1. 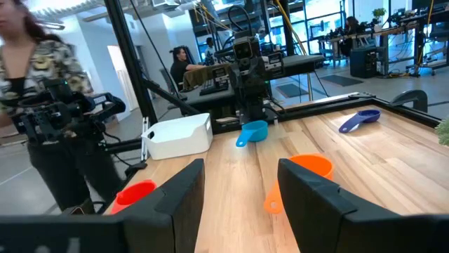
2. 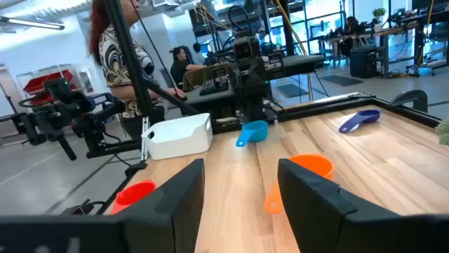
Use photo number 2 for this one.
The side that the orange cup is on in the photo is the right.
